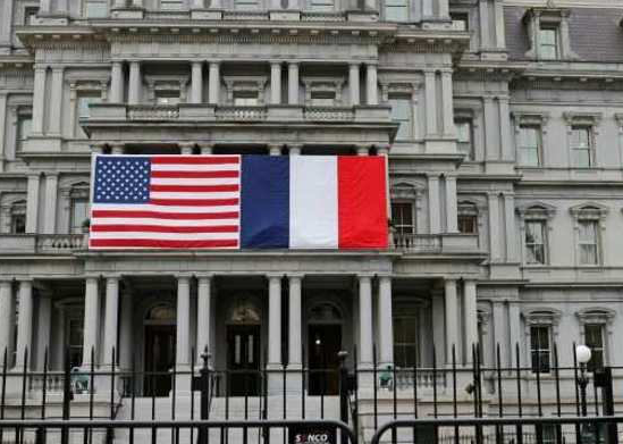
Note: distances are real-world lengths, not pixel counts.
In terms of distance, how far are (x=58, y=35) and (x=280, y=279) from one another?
13.3 metres

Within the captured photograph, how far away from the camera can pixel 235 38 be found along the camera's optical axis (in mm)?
36696

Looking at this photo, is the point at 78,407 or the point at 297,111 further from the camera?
the point at 297,111

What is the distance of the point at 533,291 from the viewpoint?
3847 centimetres

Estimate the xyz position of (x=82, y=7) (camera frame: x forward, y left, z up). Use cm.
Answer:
(3873, 891, 839)

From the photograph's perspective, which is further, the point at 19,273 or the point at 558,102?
the point at 558,102

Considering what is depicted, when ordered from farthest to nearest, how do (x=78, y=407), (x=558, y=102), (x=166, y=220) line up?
(x=558, y=102) → (x=166, y=220) → (x=78, y=407)

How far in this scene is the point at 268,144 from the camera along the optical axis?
34125mm

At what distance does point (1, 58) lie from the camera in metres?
39.2

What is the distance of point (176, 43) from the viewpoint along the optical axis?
36703 millimetres

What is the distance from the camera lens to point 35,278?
112 feet

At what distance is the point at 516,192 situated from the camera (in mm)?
39457

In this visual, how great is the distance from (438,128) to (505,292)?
693 centimetres

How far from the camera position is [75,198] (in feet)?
122

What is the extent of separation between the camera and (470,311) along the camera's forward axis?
33.7 metres

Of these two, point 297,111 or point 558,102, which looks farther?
point 558,102

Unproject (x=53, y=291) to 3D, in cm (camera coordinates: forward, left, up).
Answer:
(3592, 925, -250)

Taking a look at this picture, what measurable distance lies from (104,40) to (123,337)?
11.5m

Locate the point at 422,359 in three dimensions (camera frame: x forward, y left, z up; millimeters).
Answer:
(35123, -4065, -5011)

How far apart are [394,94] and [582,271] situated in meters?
10.6

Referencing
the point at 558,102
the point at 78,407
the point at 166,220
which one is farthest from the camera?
the point at 558,102

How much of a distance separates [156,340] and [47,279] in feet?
14.5

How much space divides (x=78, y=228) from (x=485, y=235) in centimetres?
1564
